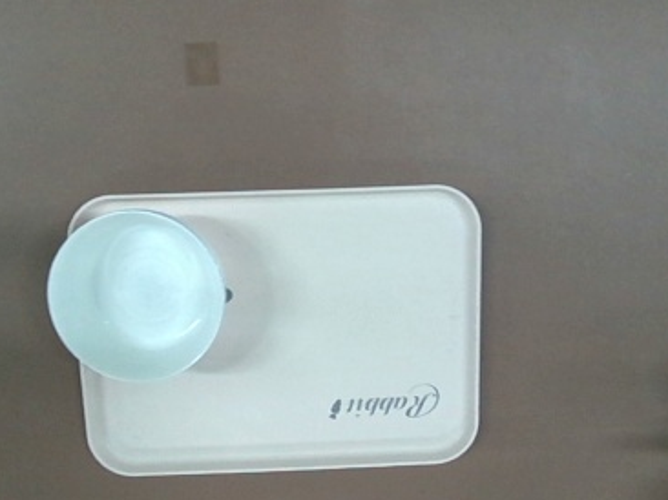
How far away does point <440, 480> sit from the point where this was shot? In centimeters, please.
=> 57.1cm
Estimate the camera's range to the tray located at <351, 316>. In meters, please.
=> 0.546m
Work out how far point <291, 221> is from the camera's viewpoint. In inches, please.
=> 21.0in
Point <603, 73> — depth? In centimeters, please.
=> 53.1cm
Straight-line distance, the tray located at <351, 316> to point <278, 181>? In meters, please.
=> 0.117m
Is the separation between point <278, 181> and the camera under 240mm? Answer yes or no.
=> no
